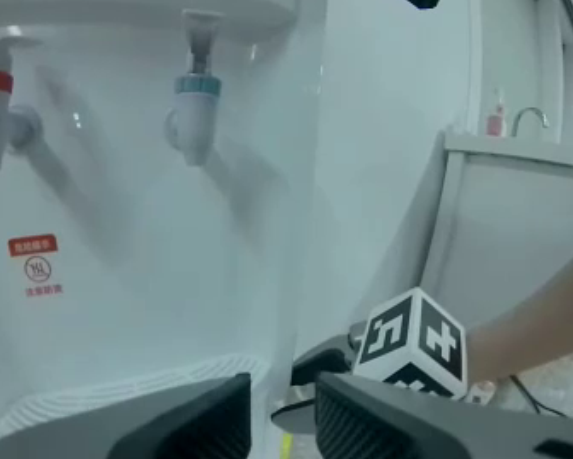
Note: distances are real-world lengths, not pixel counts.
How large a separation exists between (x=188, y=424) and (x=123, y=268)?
0.448ft

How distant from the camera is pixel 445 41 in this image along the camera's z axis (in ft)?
2.104

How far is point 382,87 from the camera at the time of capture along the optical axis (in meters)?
0.580

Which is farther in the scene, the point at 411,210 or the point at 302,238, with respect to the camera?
the point at 411,210

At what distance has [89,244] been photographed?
0.487 ft

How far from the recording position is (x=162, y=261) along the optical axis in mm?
179

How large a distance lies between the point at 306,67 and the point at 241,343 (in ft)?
0.795

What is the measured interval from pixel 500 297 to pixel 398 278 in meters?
0.317

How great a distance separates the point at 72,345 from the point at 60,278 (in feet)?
0.185

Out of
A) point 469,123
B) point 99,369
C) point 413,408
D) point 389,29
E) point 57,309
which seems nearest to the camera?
point 413,408

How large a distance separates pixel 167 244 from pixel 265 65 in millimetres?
148

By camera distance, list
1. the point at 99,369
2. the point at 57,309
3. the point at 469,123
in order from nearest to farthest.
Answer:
the point at 57,309 → the point at 99,369 → the point at 469,123

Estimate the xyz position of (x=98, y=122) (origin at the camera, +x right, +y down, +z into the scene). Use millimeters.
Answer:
(-119, -70, 136)

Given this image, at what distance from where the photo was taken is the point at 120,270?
163mm

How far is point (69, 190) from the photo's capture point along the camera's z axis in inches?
5.31

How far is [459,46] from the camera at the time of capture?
2.215 ft

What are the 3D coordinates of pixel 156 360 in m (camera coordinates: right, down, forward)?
(-0.112, 0.112, 0.190)

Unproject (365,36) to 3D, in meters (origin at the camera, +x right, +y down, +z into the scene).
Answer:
(0.188, -0.458, 0.522)

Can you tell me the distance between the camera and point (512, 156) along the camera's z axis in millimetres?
560

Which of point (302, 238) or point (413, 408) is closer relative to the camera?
point (413, 408)

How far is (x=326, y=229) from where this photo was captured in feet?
2.008

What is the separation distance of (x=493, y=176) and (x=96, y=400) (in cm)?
92.3

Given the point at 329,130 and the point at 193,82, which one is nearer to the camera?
the point at 193,82
